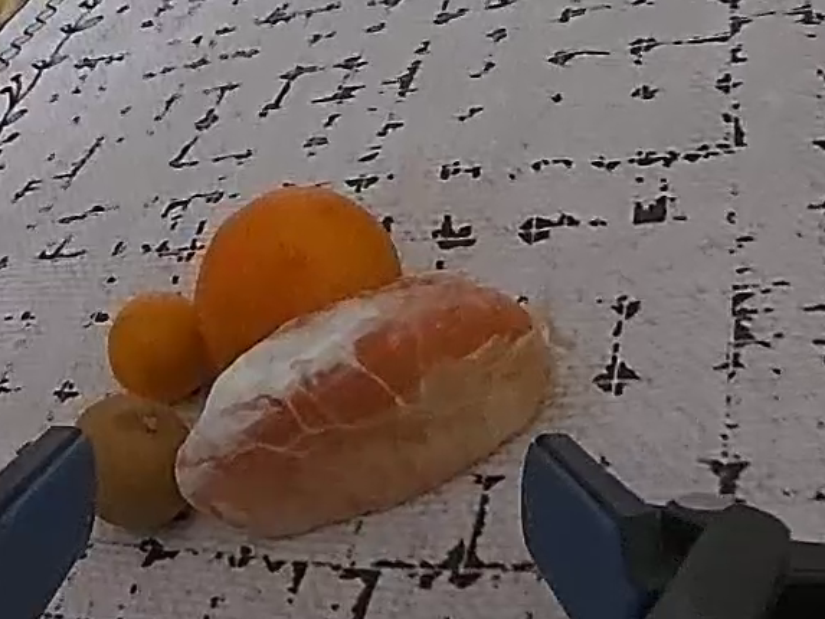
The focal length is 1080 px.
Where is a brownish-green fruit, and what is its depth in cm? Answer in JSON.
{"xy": [140, 461], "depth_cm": 19.8}
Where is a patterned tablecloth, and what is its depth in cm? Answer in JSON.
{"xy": [781, 137], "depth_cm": 21.8}
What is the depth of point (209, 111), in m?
0.330
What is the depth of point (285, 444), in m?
0.178
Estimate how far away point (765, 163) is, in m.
0.215
